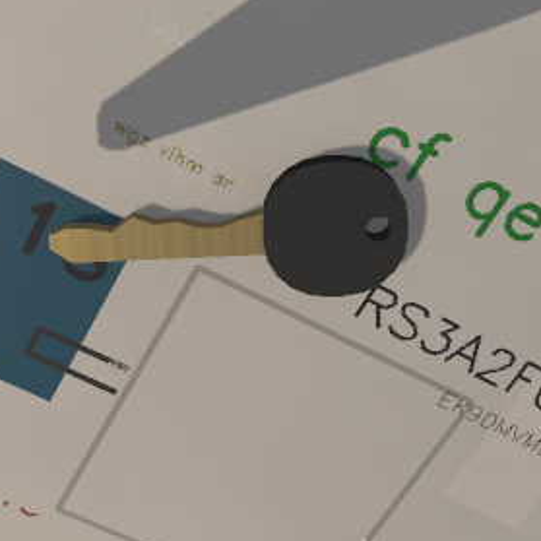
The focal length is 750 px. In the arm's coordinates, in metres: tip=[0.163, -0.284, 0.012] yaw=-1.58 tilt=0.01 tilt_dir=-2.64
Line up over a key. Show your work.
Key: pixel (287, 229)
Spot straight below the gripper: (180, 256)
Gap right in the image ≈ 0.017 m
Gap up in the image ≈ 0.007 m
Image right, in the arm's axes = (cos(yaw), sin(yaw)) = (cos(-1.58), sin(-1.58)) = (-0.009, -1.000)
Image up, in the arm's axes = (-sin(yaw), cos(yaw)) = (1.000, -0.009)
Move = gap right × image right + gap up × image up = 0.017 × (-0.009, -1.000) + 0.007 × (1.000, -0.009) = (0.007, -0.017) m
New position = tip + move = (0.163, -0.284) + (0.007, -0.017) = (0.170, -0.301) m
Length of the move = √(0.007² + (-0.017)²) = 0.018 m
Lined up before the move (within 0.02 m)? 0.018 < 0.02, so yes
